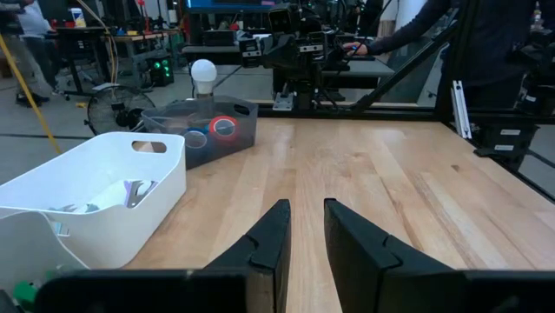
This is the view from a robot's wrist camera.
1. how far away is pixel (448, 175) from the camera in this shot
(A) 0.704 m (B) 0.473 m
B
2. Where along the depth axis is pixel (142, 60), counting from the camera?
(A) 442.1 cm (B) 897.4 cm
A
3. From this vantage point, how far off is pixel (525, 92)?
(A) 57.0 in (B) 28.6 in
B
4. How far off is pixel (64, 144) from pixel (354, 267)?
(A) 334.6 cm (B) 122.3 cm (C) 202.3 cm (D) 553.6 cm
A
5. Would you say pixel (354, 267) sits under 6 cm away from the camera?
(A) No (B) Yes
A
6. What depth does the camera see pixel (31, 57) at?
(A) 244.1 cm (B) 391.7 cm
B
